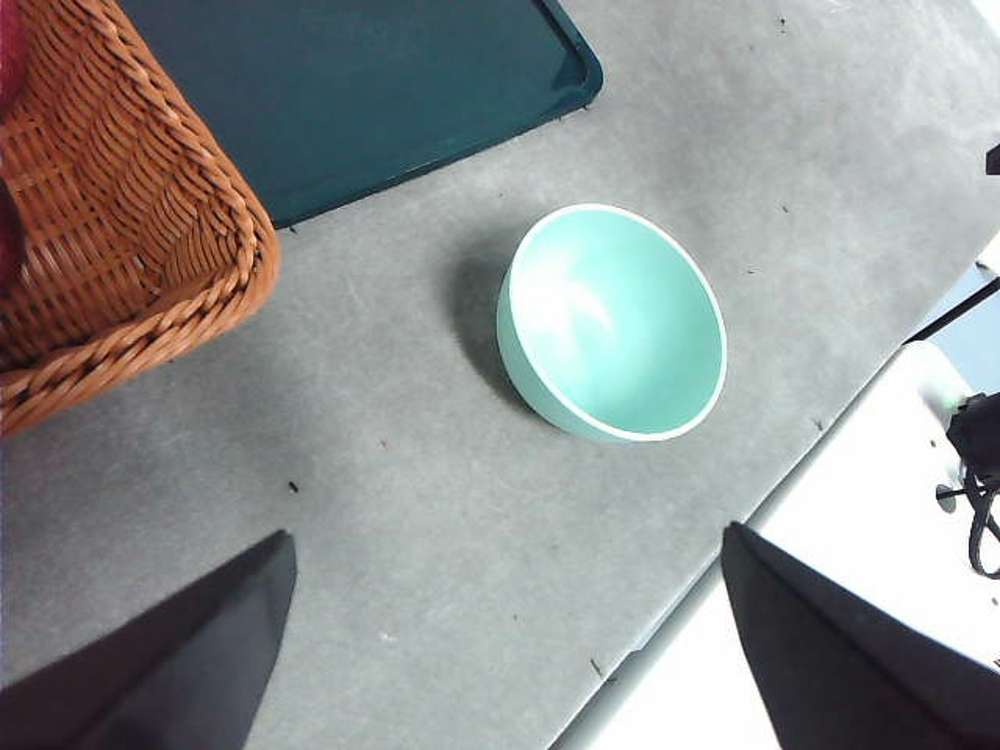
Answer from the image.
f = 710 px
(1) How far ahead of your fingertips is the bowl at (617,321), counting only the way the gripper faces, in cm?
Solution: 27.7 centimetres
(2) How far ahead of your fingertips is the basket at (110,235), counting only the way the gripper faces, in cm?
Solution: 18.7 centimetres
(3) If I wanted my jaws lined up with the basket, how far would I slide sideways, in cm?
Solution: left: 16.4 centimetres
(4) Should the end effector go left or right so it's aligned with the bowl?
Solution: right
